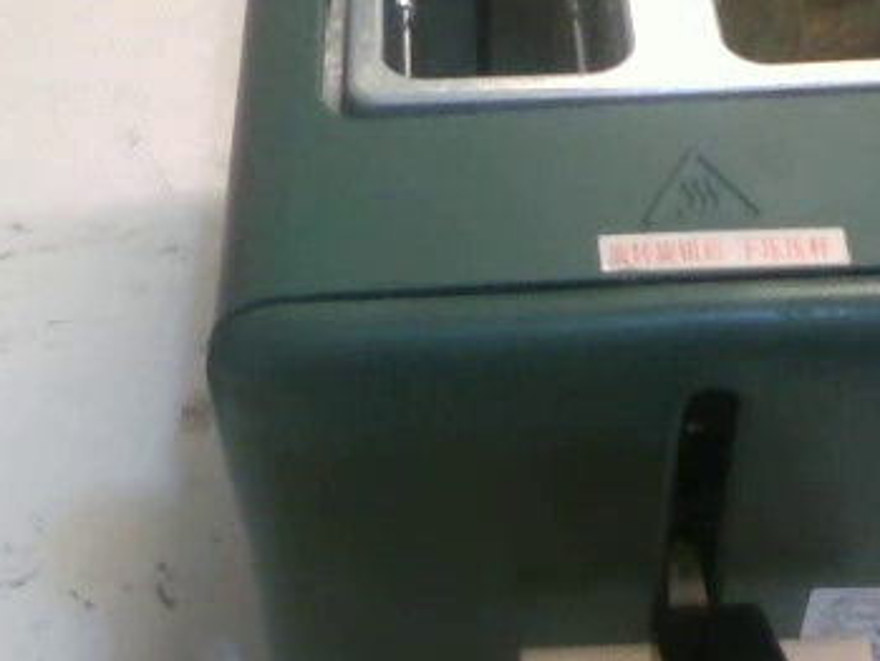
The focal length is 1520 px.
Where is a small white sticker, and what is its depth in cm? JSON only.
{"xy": [724, 248], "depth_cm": 18.8}
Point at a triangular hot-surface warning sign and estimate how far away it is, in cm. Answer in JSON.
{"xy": [714, 182], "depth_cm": 19.5}
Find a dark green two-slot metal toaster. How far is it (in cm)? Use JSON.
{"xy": [689, 316], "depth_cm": 18.4}
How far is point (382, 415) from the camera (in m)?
0.19
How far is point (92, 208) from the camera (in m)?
0.44
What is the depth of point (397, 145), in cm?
20.2
